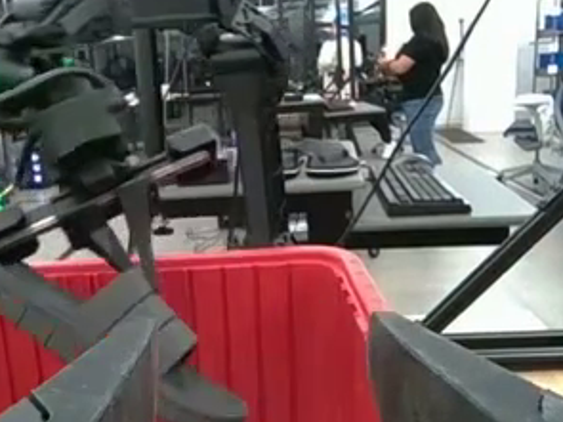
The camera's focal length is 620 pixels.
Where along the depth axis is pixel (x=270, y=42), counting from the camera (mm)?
Approximately 671 mm.
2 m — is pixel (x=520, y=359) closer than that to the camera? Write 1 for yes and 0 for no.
1
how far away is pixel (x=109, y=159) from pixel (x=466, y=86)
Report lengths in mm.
Approximately 5438 mm.
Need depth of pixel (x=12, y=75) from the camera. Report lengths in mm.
Approximately 415 mm.
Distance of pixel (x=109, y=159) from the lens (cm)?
Approximately 42.3 cm.
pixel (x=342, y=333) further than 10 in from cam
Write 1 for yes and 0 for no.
1
